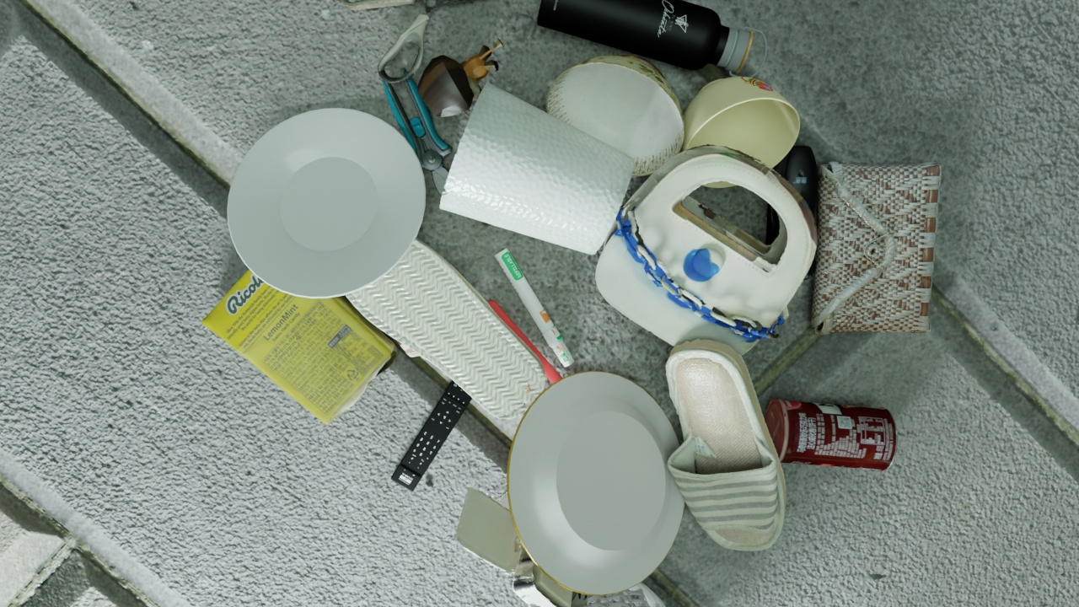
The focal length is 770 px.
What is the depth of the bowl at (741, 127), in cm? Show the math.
Opposite edges: (683, 122), (799, 122)
Actual size ≈ 11.7 cm
Size in pixels = 799 − 683 = 116 px
Depth = focal length × actual size ÷ size in pixels = 770 × 11.7 ÷ 116 = 77.7 cm
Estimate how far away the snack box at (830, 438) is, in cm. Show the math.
Opposite edges: (767, 427), (896, 439)
Actual size ≈ 14.0 cm
Size in pixels = √((896 − 767)² + (439 − 427)²) = 130 px
Depth = focal length × actual size ÷ size in pixels = 770 × 14.0 ÷ 130 = 82.9 cm
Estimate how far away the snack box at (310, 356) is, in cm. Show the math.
Opposite edges: (233, 284), (364, 391)
Actual size ≈ 18.4 cm
Size in pixels = √((364 − 233)² + (391 − 284)²) = 169 px
Depth = focal length × actual size ÷ size in pixels = 770 × 18.4 ÷ 169 = 83.8 cm
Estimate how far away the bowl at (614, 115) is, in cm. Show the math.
Opposite edges: (566, 69), (679, 152)
Actual size ≈ 13.9 cm
Size in pixels = √((679 − 566)² + (152 − 69)²) = 140 px
Depth = focal length × actual size ÷ size in pixels = 770 × 13.9 ÷ 140 = 76.5 cm
